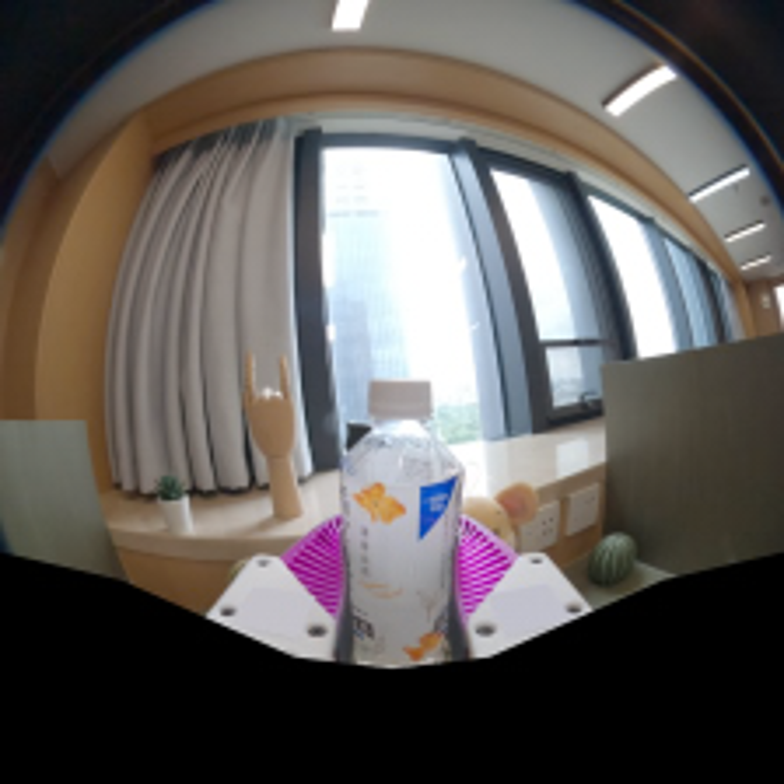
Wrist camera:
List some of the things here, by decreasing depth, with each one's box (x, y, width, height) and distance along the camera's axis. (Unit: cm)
gray curtain: [105, 119, 207, 375]; 65.8 cm
wooden hand model: [245, 354, 56, 164]; 48.0 cm
plush toy: [462, 483, 77, 63]; 37.2 cm
small potted plant: [158, 476, 34, 56]; 37.1 cm
green striped watermelon: [588, 532, 49, 52]; 34.9 cm

